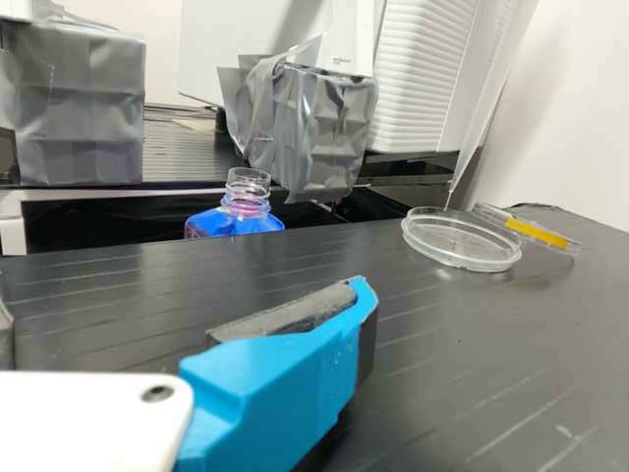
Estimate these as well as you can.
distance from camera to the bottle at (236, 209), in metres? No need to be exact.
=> Around 0.34 m
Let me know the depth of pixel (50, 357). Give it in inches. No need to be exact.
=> Around 6 in
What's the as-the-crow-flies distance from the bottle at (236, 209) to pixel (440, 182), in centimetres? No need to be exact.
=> Around 47 cm
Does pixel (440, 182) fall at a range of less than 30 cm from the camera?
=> No
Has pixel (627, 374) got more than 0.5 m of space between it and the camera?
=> No
